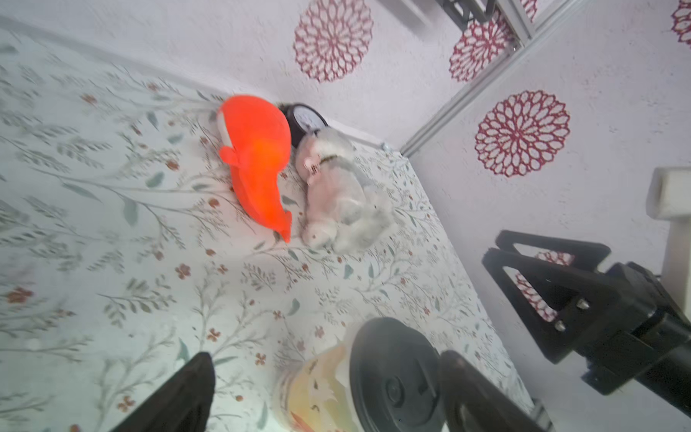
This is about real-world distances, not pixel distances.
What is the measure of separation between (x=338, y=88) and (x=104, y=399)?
0.636m

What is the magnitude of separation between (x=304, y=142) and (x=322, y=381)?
0.372m

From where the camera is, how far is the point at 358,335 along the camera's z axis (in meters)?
0.199

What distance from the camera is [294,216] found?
1.485 ft

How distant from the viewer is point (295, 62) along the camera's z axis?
21.19 inches

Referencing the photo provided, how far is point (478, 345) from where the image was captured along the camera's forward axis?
0.615 m

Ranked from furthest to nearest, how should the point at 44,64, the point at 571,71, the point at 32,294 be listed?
the point at 571,71
the point at 44,64
the point at 32,294

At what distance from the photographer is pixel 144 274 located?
0.274 meters

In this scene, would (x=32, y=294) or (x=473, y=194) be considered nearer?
(x=32, y=294)

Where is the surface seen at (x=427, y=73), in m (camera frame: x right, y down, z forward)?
(0.212, -0.350, 0.690)

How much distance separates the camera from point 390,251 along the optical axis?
0.579m

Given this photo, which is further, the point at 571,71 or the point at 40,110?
the point at 571,71

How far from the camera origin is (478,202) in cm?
77.7

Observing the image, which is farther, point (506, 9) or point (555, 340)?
point (506, 9)

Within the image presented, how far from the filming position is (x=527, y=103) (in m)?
0.693

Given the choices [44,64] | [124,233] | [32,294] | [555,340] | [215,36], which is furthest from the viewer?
[215,36]

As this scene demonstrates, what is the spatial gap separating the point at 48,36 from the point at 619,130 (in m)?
1.028

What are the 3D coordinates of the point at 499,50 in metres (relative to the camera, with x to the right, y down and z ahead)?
(0.406, -0.412, 0.708)

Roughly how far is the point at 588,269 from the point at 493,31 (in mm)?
650

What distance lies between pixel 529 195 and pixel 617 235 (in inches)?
6.92

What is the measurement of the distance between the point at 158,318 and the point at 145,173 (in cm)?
18.0

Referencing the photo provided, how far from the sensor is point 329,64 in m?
0.568

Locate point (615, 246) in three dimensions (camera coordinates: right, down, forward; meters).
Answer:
(0.571, 0.061, 0.574)
